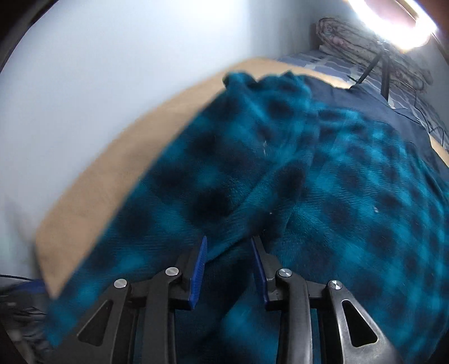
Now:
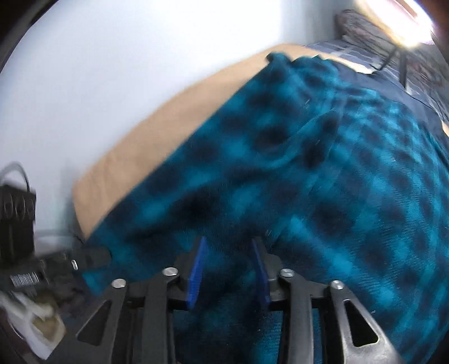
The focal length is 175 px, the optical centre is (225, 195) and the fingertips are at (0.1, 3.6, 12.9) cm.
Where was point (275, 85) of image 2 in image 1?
[226, 120]
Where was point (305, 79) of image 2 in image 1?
[267, 107]
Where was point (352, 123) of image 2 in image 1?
[325, 164]
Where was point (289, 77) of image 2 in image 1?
[245, 107]
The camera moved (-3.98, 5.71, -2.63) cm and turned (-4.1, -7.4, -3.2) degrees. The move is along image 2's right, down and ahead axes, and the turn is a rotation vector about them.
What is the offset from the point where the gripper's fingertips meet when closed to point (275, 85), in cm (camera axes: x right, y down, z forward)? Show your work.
Same point in image 1: (226, 120)
Lens distortion: too large to triangulate
Estimated depth ≈ 20.0 cm
Right of the camera ≈ 7.0 cm
Down from the camera ≈ -15.4 cm
Offset = (right, down, depth) - fingertips = (7.0, -15.4, 20.0) - (0.1, 3.6, 12.9) = (6.9, -19.0, 7.1) cm
Would the fingertips close on that exact spot? no
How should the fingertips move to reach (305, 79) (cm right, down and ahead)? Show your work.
Same point in image 1: (267, 107)
Lens distortion: too large to triangulate
Estimated depth ≈ 20.6 cm
Right of the camera ≈ 12.5 cm
Down from the camera ≈ -18.1 cm
Offset = (right, down, depth) - fingertips = (12.5, -18.1, 20.6) - (0.1, 3.6, 12.9) = (12.4, -21.7, 7.7) cm
Would the fingertips close on that exact spot? no
